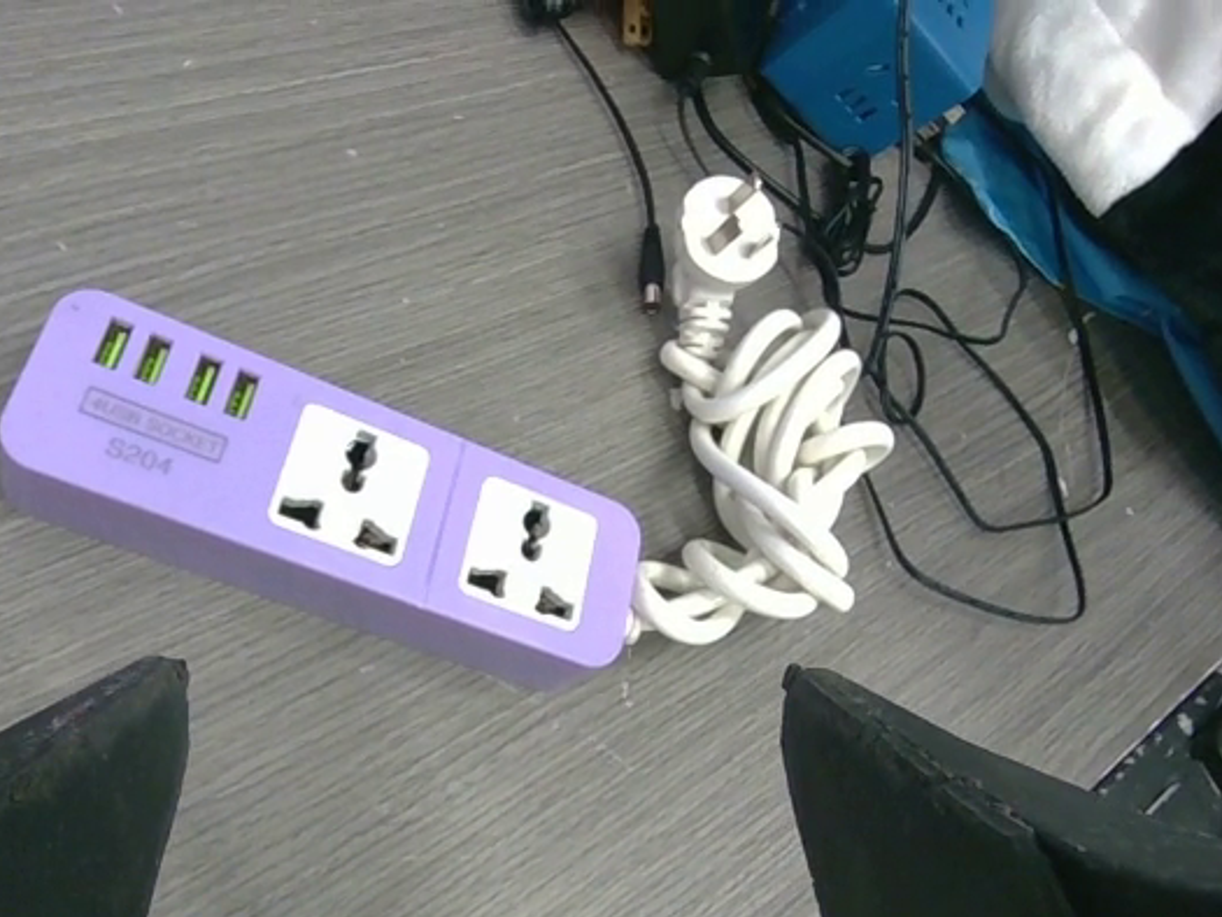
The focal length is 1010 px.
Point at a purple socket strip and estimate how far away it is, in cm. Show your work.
Position in the image: (189, 452)
Endpoints: (18, 385), (628, 614)
Span in pixels = √((628 − 18)² + (614 − 385)²) = 652 px
Physical span ≈ 15.7 cm
Depth = focal length × physical span / span in pixels = 1010 × 15.7 / 652 = 24.3 cm
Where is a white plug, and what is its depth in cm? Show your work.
Position in the image: (729, 226)
Endpoints: (704, 357), (739, 179)
Span in pixels = √((739 − 704)² + (357 − 179)²) = 181 px
Physical span ≈ 5.5 cm
Depth = focal length × physical span / span in pixels = 1010 × 5.5 / 181 = 30.7 cm
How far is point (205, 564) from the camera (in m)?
0.247
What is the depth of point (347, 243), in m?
0.304
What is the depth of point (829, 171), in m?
0.406
